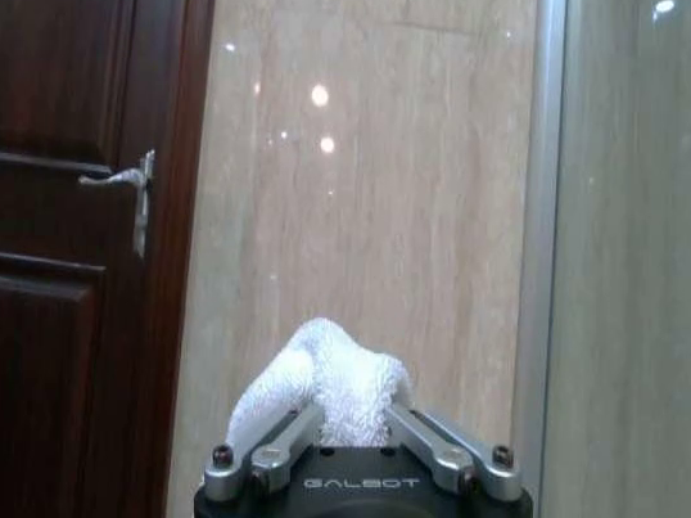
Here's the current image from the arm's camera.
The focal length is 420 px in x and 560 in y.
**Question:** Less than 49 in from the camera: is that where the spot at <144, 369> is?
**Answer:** yes

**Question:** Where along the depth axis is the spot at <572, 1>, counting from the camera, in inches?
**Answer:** 25.9 in

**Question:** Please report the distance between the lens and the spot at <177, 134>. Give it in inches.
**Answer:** 25.1 in

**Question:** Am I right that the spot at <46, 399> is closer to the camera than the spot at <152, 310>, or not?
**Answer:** no

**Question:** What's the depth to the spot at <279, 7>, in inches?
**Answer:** 26.4 in

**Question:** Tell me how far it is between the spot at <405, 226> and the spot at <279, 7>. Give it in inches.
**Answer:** 13.2 in

